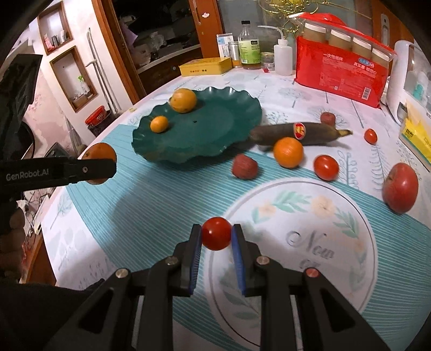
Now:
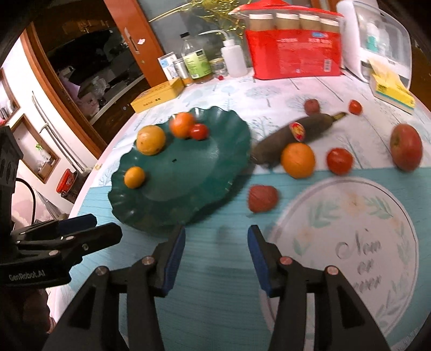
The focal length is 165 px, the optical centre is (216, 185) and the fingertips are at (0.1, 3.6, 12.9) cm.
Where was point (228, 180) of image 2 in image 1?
[224, 145]
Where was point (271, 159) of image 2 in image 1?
[265, 143]
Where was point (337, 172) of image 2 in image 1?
[320, 176]
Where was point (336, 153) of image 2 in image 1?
[325, 159]
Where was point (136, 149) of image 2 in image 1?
[169, 104]
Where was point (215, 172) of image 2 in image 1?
[221, 138]
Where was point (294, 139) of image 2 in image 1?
[293, 135]
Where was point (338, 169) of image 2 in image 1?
[322, 173]
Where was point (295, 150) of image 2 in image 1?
[286, 142]
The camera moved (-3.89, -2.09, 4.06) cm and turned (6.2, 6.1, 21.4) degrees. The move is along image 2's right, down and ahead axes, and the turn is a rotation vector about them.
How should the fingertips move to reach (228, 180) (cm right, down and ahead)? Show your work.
Match in image 1: (224, 145)
Lens distortion: small
Corrected for the turn = (224, 145) rotated by (-6.2, -6.1, -21.4) degrees = (195, 166)
Shift in x = 195 − 228 = -33 px
Pixels from centre = 195 − 216 = -21 px
Depth = (focal length × move right − pixels from centre × move ahead) / shift = (165 × (-3.89) − (-21) × 4.06) / (-33) = (-641.85 − (-85.26)) / (-33) = -556.59 / (-33) = 16.9 cm
Right of the camera = (x − centre x) × depth / focal length = (228 − 216) × 16.9 / 165 = 1.2 cm
Down from the camera = (y − centre y) × depth / focal length = (180 − 185) × 16.9 / 165 = -0.5 cm
From the fingertips = (right, down, depth) − fingertips = (1.2, -0.5, 16.9) − (0.1, 3.6, 12.9) = (1.1, -4.1, 4.0) cm
If I closed now, would that point be between the fingertips? no
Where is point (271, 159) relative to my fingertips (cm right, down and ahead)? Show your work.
Match in image 1: (265, 143)
Lens distortion: small
Corrected for the turn = (265, 143) rotated by (-6.2, -6.1, -21.4) degrees = (231, 151)
Shift in x = 231 − 271 = -40 px
Pixels from centre = 231 − 216 = 15 px
Depth = (focal length × move right − pixels from centre × move ahead) / shift = (165 × (-3.89) − 15 × 4.06) / (-40) = (-641.85 − 60.9) / (-40) = -702.75 / (-40) = 17.6 cm
Right of the camera ≈ 6.2 cm
Down from the camera ≈ -3.0 cm
From the fingertips = (right, down, depth) − fingertips = (6.2, -3.0, 17.6) − (0.1, 3.6, 12.9) = (6.1, -6.6, 4.7) cm
If I closed now, would that point be between the fingertips? no
